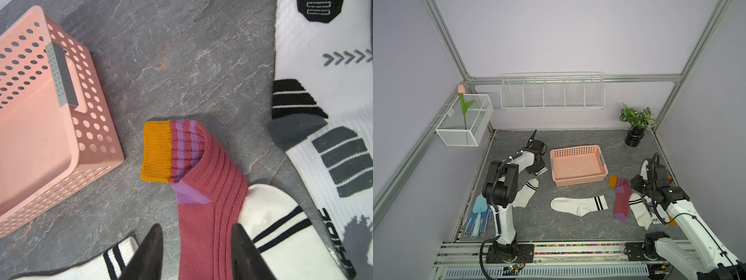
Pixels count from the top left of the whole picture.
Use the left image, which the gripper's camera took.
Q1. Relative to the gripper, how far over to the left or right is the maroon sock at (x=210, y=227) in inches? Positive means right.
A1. 0.6

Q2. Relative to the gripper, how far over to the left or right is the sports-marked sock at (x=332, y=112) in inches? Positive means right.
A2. 5.2

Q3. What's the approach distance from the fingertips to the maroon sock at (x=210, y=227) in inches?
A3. 3.1

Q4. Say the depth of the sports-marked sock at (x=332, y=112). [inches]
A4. 7.1

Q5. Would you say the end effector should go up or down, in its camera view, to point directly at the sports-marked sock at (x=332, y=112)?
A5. up

